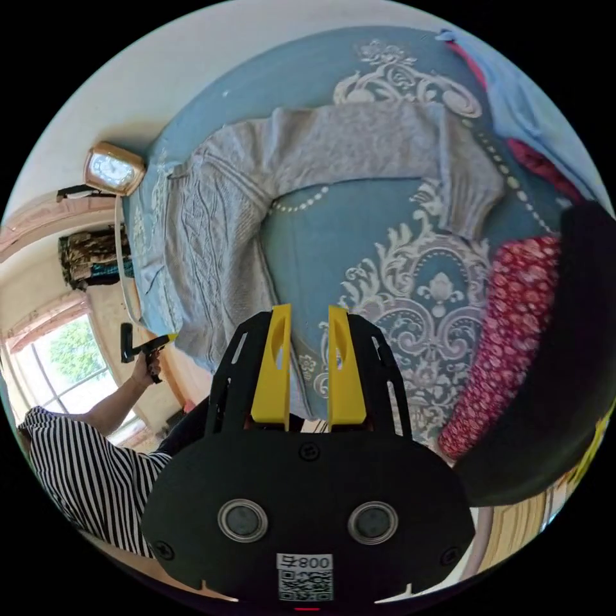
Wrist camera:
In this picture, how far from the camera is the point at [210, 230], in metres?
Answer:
Roughly 0.311 metres
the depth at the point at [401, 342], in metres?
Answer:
Roughly 0.218 metres
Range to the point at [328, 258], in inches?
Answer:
Roughly 9.0 inches
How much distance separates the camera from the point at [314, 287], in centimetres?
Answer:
Roughly 25.0 centimetres
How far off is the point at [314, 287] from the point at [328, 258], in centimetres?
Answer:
Roughly 4.4 centimetres
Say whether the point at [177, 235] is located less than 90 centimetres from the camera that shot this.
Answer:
Yes
